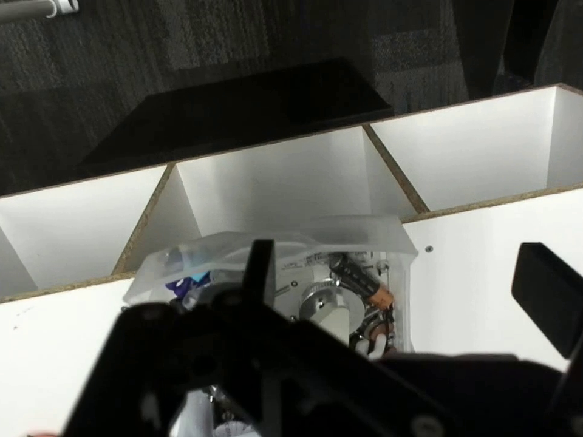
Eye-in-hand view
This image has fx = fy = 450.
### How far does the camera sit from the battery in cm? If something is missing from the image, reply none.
Approx. 28.0 cm

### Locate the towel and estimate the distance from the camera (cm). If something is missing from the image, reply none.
none

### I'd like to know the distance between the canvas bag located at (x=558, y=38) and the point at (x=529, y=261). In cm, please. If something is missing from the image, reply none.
none

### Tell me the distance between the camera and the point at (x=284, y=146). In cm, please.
Approx. 68.3 cm

